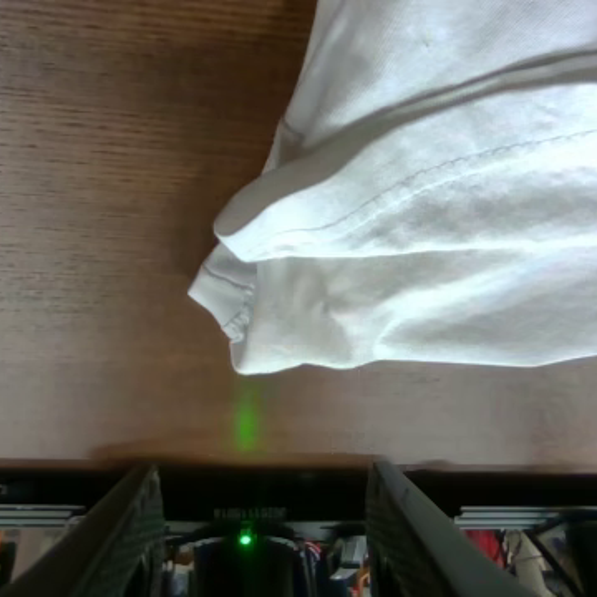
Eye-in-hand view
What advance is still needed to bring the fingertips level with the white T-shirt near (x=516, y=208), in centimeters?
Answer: 4.9
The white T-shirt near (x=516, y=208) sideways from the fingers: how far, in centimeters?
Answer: 5.7 to the right
